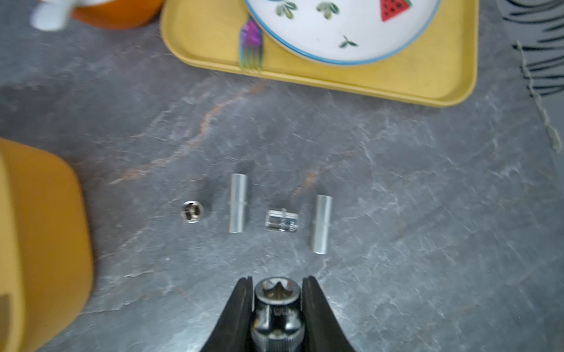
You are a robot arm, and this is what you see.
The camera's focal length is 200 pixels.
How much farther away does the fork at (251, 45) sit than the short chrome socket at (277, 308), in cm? The fork at (251, 45) is 12.5 centimetres farther back.
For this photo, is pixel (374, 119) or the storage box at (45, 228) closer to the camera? It looks like the storage box at (45, 228) is nearer.
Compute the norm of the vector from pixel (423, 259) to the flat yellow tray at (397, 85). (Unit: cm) Around 16.2 centimetres, point to point.
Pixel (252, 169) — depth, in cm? I'd estimate 18.9 centimetres.
